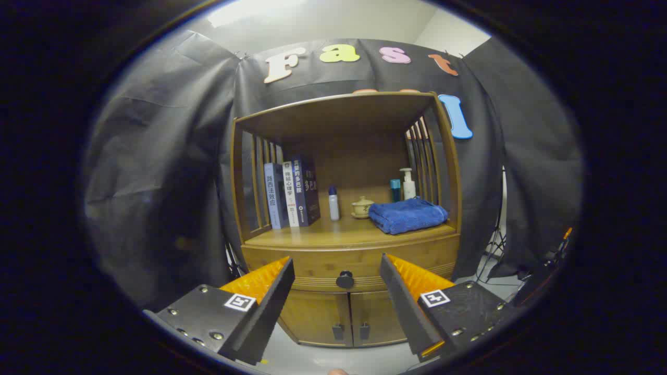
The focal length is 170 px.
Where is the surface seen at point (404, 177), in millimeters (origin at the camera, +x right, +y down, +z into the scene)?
(263, -74, 630)

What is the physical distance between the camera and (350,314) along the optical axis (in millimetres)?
347

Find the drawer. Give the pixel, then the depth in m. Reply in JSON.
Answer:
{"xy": [349, 263], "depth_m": 0.339}

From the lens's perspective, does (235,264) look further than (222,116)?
Yes

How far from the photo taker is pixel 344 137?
0.67 meters

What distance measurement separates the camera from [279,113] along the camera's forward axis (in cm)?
36.9

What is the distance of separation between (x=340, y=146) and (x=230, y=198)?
0.55 m

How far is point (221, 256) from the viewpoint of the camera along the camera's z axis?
1.952 feet

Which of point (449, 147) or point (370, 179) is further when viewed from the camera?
point (370, 179)

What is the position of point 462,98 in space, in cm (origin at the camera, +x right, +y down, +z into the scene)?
(72.6, -63.9, 61.6)

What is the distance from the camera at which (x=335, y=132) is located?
1.936 feet

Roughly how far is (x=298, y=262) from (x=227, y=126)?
767 mm

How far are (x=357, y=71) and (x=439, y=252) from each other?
940 mm

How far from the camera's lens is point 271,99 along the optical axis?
0.68 metres

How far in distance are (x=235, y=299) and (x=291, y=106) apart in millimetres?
418

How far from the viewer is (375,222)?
0.45 m

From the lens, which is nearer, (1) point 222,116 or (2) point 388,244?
(2) point 388,244

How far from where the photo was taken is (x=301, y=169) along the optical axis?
54.9 centimetres
